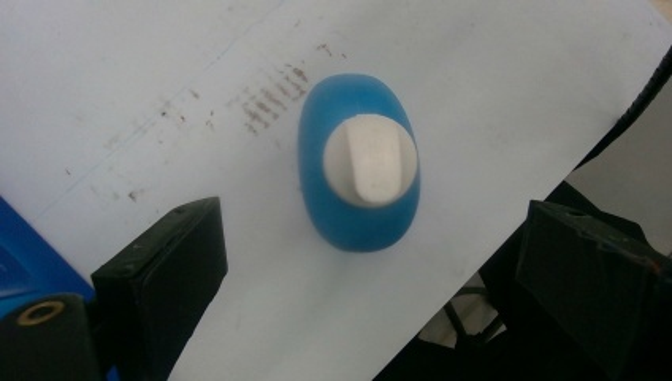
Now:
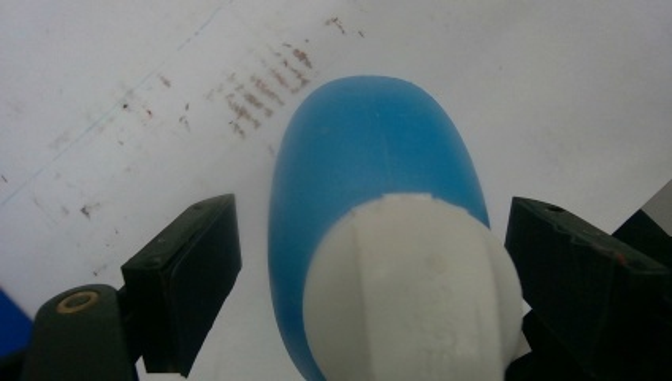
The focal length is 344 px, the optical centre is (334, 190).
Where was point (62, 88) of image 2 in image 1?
[114, 101]
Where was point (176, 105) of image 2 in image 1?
[203, 112]
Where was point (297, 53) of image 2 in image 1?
[296, 71]
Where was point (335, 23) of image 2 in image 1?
[324, 48]
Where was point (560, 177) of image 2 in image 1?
[500, 159]
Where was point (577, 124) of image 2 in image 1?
[510, 119]
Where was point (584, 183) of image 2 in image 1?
[518, 163]
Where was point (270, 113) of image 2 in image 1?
[276, 116]
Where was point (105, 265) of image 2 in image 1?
hidden
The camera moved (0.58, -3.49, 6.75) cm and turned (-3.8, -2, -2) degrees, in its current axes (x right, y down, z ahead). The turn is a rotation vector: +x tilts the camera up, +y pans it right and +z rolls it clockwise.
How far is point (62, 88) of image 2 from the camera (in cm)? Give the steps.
Match in image 1: (114, 101)
Lens distortion: small
With the camera's turn undone = (114, 101) rotated by (3.8, 2, 2) degrees = (130, 71)
Shift in x = 130 − 62 = 68 px
Pixels from centre = 130 − 334 = -204 px
Depth = (focal length × move right − pixels from centre × move ahead) / shift = (344 × 0.58 − (-204) × 6.75) / 68 = (199.52 − (-1377)) / 68 = 1576.52 / 68 = 23.2 cm
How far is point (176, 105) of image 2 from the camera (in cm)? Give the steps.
Match in image 1: (203, 112)
Lens distortion: small
With the camera's turn undone = (203, 112) rotated by (3.8, 2, 2) degrees = (218, 84)
Shift in x = 218 − 176 = 42 px
Pixels from centre = 218 − 334 = -116 px
Depth = (focal length × move right − pixels from centre × move ahead) / shift = (344 × 0.58 − (-116) × 6.75) / 42 = (199.52 − (-783)) / 42 = 982.52 / 42 = 23.4 cm
